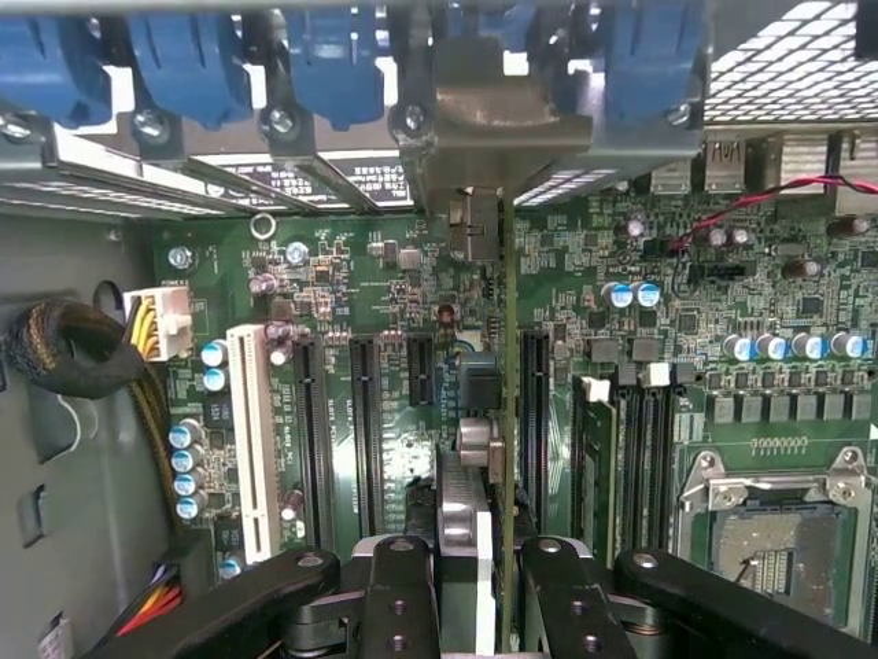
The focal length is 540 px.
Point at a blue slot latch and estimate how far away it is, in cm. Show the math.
Location: (336, 62)
Opposite edges: (291, 73), (374, 65)
Size in pixels = √((374 − 291)² + (73 − 65)²) = 83 px
True size ≈ 1.1 cm
Depth = focal length × true size ÷ size in pixels = 540 × 1.1 ÷ 83 = 7.2 cm
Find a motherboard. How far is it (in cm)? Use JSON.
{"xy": [768, 275], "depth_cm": 19.6}
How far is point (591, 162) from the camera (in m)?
0.09
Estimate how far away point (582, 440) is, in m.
0.20
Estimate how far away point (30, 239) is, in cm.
14.3
